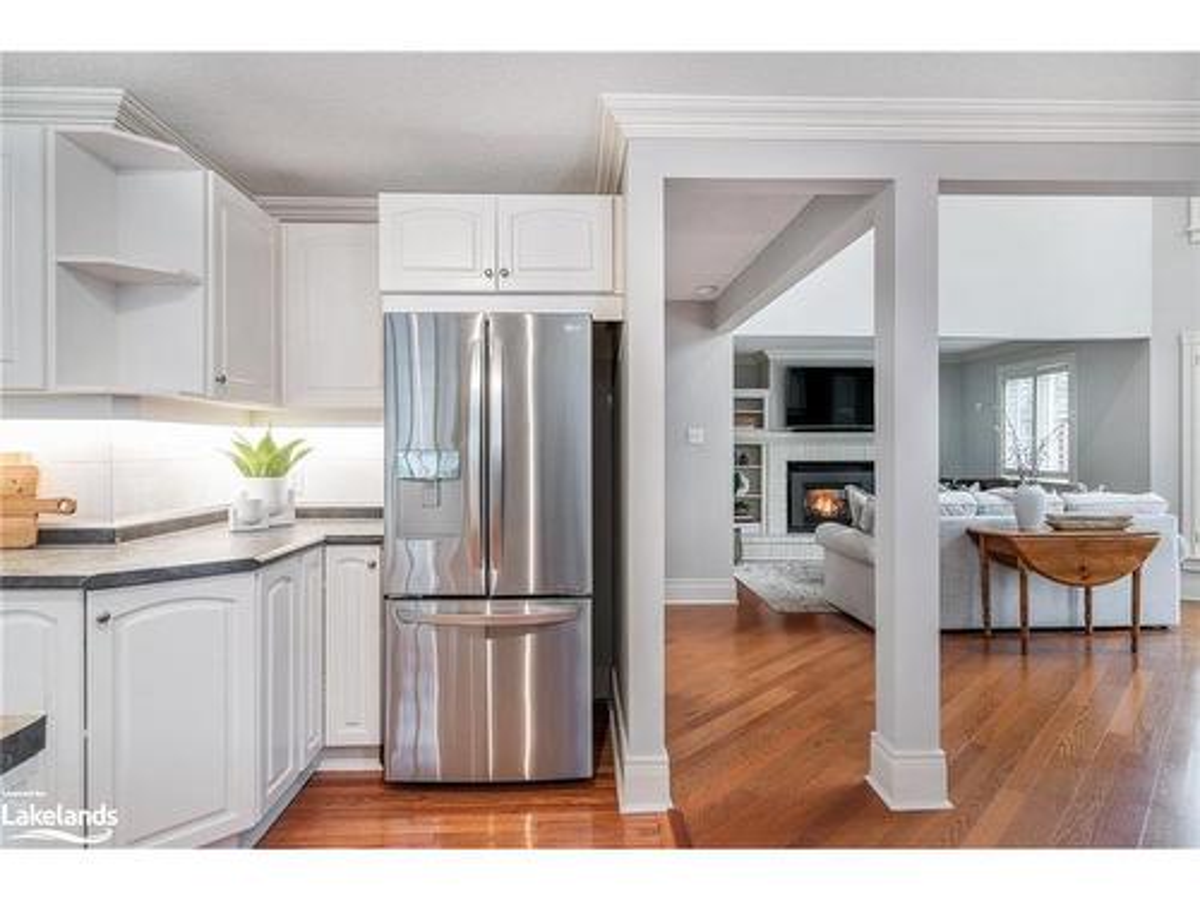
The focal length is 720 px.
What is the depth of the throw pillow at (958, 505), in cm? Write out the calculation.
Edge pixels: (939, 503), (977, 503)
Physical size: about 25.4 cm
Size in the image = 977 - 939 = 38 px
Distance = focal length * physical size / size in the image = 720 * 25.4 / 38 = 481.3 cm
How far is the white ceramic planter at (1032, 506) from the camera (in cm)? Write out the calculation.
Edge pixels: (1030, 483), (1030, 529)
Physical size: about 27.7 cm
Size in the image = 529 - 483 = 46 px
Distance = focal length * physical size / size in the image = 720 * 27.7 / 46 = 433.6 cm
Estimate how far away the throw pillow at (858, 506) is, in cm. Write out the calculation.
Edge pixels: (859, 487), (859, 530)
Physical size: about 30.3 cm
Size in the image = 530 - 487 = 43 px
Distance = focal length * physical size / size in the image = 720 * 30.3 / 43 = 507.3 cm
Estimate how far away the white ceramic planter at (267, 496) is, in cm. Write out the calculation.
Edge pixels: (241, 486), (290, 486)
Physical size: about 20.5 cm
Size in the image = 290 - 241 = 49 px
Distance = focal length * physical size / size in the image = 720 * 20.5 / 49 = 301.2 cm
